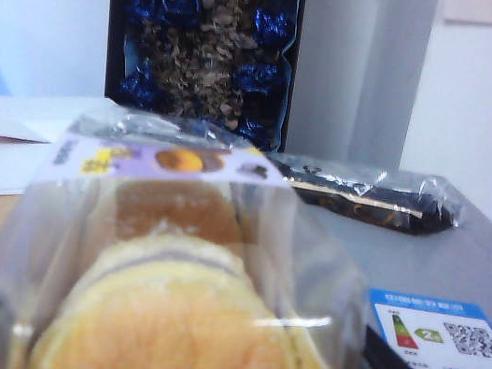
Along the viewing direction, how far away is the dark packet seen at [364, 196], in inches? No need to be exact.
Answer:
Looks like 9 in.
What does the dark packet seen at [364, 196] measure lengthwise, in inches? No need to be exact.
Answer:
That's around 4 in.
